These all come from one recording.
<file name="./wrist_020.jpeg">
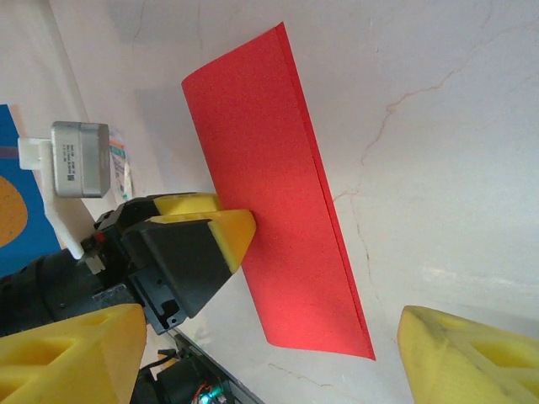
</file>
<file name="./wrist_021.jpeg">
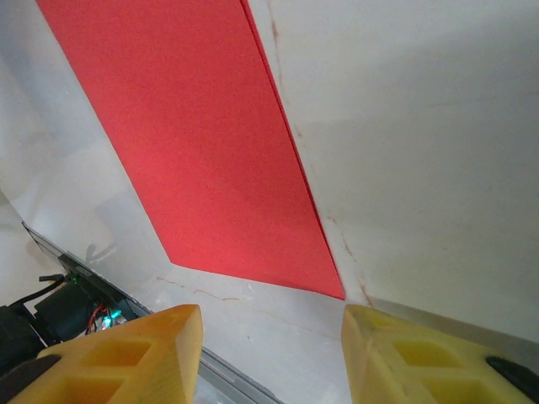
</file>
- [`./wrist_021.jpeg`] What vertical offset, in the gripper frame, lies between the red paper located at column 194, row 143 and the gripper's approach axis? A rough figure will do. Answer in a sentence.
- It's 4 centimeters up.
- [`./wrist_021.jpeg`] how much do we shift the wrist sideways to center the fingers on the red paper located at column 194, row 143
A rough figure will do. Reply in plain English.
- For the red paper located at column 194, row 143: 3 centimeters to the left.
